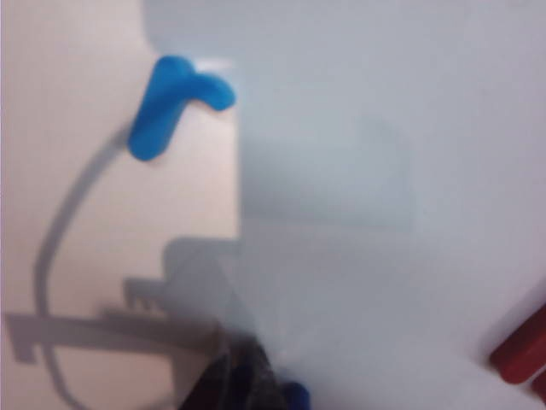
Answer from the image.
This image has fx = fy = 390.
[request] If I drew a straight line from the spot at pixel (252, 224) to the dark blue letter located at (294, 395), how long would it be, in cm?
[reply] 4.8 cm
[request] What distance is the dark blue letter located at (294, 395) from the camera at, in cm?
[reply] 10.3 cm
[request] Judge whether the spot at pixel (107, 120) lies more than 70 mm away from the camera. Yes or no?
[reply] yes
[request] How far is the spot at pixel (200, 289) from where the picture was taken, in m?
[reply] 0.099 m
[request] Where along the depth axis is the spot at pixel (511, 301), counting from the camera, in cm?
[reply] 9.1 cm
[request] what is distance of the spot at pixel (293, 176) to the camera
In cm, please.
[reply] 8.6 cm
